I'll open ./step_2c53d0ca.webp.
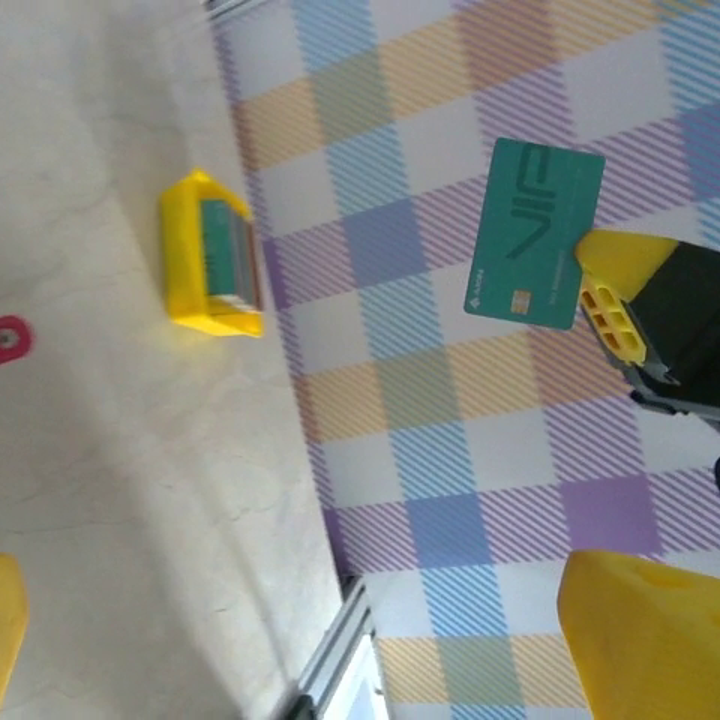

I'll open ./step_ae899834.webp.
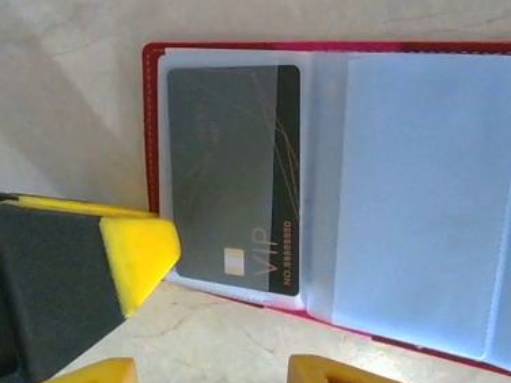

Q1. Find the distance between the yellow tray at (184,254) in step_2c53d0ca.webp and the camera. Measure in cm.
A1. About 46.3cm.

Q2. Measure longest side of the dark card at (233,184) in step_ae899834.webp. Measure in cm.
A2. Around 8.4cm long.

